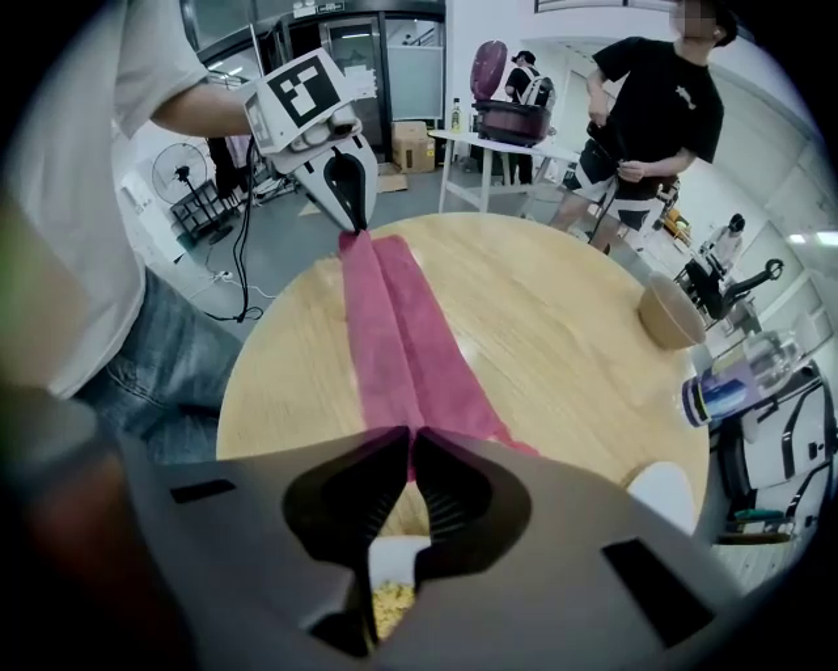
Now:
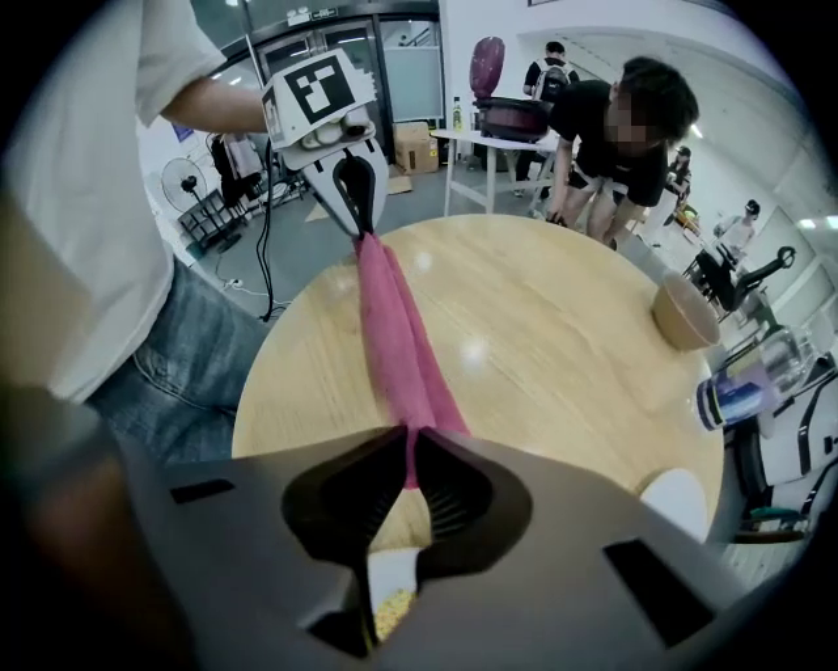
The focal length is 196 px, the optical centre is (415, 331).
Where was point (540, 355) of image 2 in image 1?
[529, 349]
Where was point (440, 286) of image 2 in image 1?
[432, 280]
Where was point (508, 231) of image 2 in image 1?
[501, 230]
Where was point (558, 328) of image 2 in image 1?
[547, 324]
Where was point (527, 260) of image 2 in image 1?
[518, 258]
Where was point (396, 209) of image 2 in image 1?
[391, 206]
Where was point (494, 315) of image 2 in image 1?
[484, 309]
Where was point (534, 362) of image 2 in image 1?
[523, 355]
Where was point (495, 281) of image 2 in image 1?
[486, 277]
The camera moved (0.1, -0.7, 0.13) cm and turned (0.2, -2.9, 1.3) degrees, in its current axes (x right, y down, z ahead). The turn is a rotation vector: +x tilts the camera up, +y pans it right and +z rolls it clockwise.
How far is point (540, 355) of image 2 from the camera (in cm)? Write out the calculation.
Match in image 1: (529, 349)
Lens distortion: too large to triangulate
Depth ~ 16.0 cm
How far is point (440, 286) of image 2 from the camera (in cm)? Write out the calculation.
Match in image 1: (432, 280)
Lens distortion: small
Corrected for the turn = (432, 280) rotated by (-0.2, 2.9, -1.3) degrees = (441, 280)
Shift in y = 280 - 286 = -6 px, too small to triangulate
Depth ~ 21.9 cm
